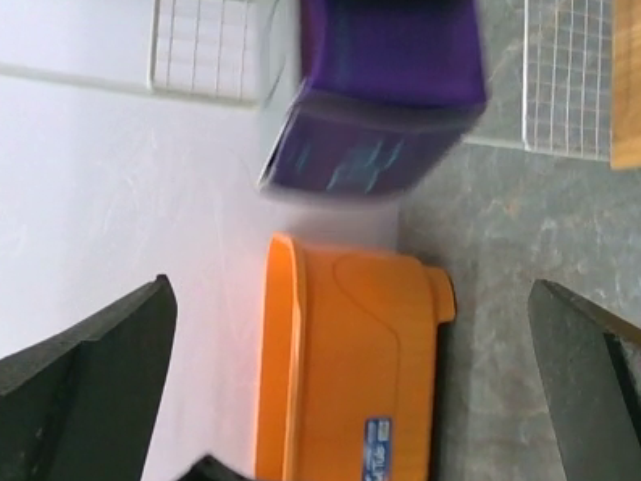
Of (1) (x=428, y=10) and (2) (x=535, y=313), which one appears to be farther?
(2) (x=535, y=313)

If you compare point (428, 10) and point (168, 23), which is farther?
point (168, 23)

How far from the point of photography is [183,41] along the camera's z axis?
79.7 cm

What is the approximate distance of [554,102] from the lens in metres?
0.50

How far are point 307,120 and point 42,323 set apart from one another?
0.75 metres

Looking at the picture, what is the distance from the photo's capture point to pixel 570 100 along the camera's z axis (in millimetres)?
483

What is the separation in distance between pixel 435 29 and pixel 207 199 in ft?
2.37

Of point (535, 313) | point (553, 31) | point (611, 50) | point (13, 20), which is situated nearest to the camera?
point (535, 313)

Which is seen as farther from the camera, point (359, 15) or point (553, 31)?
point (553, 31)

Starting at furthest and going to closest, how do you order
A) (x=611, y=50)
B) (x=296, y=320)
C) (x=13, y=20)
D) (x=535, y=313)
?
(x=13, y=20) > (x=296, y=320) > (x=611, y=50) > (x=535, y=313)

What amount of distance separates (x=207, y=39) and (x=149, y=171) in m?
0.18

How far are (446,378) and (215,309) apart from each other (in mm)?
324

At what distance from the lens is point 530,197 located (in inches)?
20.91

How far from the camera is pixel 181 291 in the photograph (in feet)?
2.71

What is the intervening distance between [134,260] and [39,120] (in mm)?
202

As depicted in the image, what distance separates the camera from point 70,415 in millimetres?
98

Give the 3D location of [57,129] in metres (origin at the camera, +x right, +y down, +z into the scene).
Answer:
(-0.316, -0.134, 0.771)

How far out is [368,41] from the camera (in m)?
0.12

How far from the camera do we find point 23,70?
74.9 centimetres

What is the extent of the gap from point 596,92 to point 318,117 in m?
0.40

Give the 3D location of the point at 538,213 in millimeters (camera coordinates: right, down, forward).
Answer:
(183, -22, 518)

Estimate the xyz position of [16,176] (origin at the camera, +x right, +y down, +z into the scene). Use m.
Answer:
(-0.359, -0.076, 0.764)

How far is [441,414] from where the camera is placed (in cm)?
67.2
